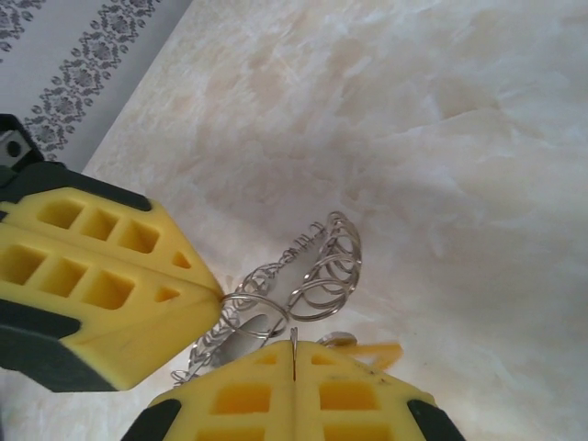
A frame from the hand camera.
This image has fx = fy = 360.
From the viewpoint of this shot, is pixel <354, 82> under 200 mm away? No
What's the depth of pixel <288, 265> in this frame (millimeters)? 249 mm
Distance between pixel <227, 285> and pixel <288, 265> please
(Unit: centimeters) 6.0 cm
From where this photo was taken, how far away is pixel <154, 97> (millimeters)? 568 mm
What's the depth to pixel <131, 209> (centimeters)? 11.3 cm
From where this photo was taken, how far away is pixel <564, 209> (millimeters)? 165 mm
